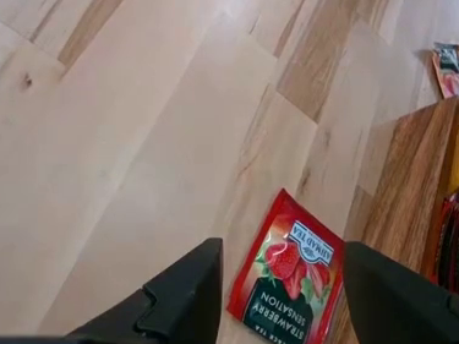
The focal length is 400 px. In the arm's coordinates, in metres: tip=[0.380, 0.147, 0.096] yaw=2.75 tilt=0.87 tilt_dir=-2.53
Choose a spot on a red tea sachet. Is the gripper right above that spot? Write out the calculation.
Red tea sachet: pixel (290, 278)
Where the gripper would land: (173, 292)
Error right in the picture ≈ 0.066 m
Error up in the picture ≈ 0.011 m
Picture right, in the arm's axes = (cos(yaw), sin(yaw)) = (cos(2.75), sin(2.75)) = (-0.924, 0.382)
Picture up, in the arm's axes = (-sin(yaw), cos(yaw)) = (-0.382, -0.924)
Move = error right × picture right + error up × picture up = 0.066 × (-0.924, 0.382) + 0.011 × (-0.382, -0.924) = (-0.065, 0.015) m
Goal = tip + move = (0.380, 0.147) + (-0.065, 0.015) = (0.315, 0.162) m
Length of the move = √((-0.065)² + 0.015²) = 0.067 m
Lined up (within 0.02 m)? 0.067 ≥ 0.02, so no
